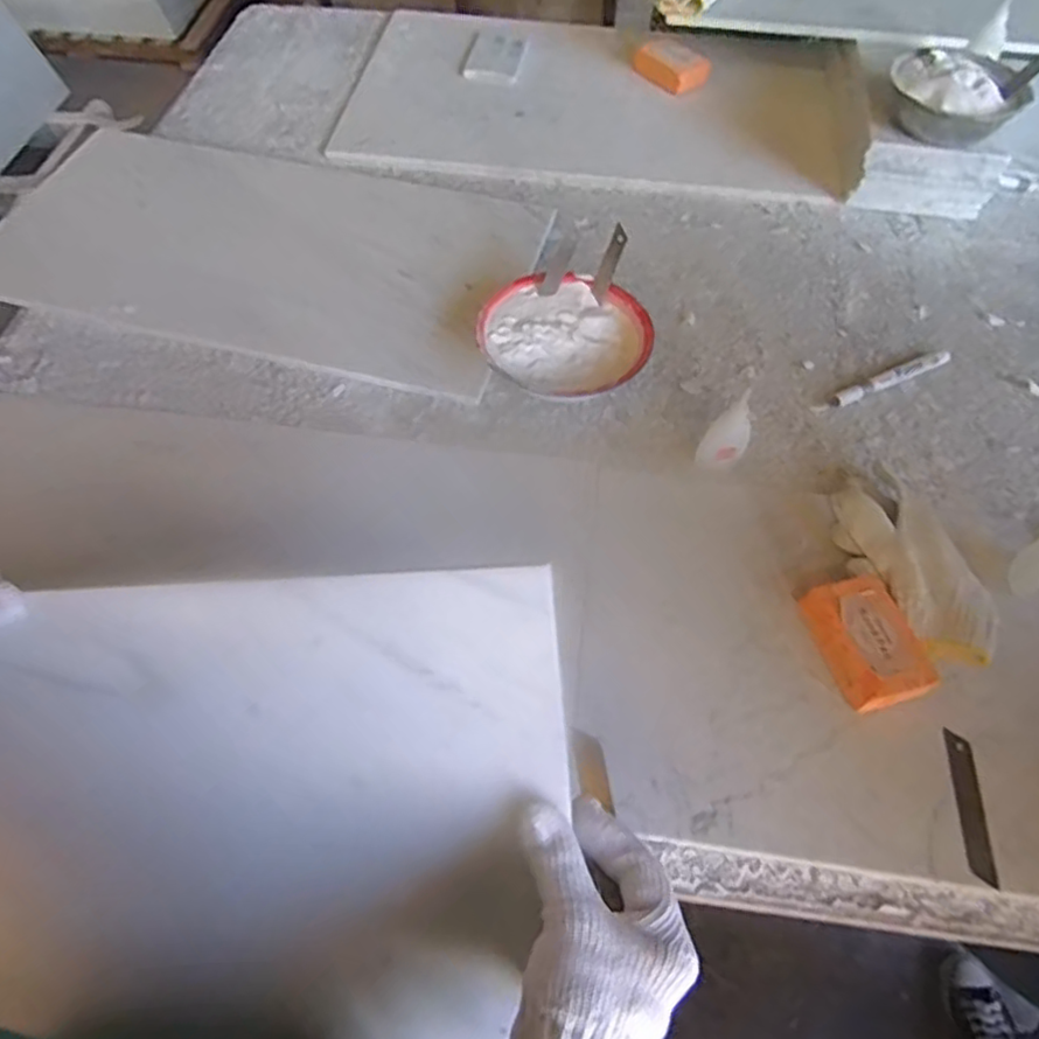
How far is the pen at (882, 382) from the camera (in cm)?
70.2
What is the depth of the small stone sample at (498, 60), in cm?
101.8
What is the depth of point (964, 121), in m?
0.763
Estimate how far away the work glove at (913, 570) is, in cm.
57.2
